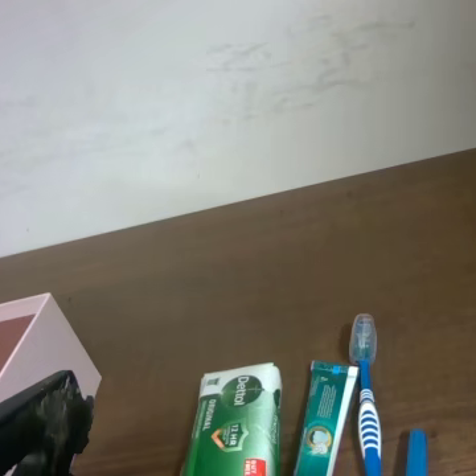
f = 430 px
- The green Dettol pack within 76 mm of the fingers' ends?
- No.
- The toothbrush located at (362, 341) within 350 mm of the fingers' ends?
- Yes.
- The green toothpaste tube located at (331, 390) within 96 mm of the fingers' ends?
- No.
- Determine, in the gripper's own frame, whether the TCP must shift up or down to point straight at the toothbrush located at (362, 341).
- Down.
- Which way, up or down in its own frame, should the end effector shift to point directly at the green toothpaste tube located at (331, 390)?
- Down.
